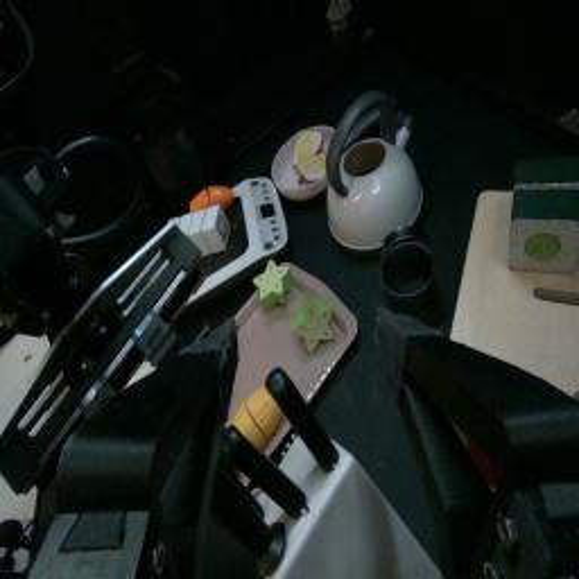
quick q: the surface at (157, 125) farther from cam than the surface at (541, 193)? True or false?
True.
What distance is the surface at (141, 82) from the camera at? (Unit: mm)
617 mm.
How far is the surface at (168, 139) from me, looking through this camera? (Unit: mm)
631 mm.
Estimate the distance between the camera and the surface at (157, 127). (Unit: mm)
629 mm.
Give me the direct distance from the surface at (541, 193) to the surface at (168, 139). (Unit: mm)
560 mm.
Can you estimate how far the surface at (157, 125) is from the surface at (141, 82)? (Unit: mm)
59 mm.
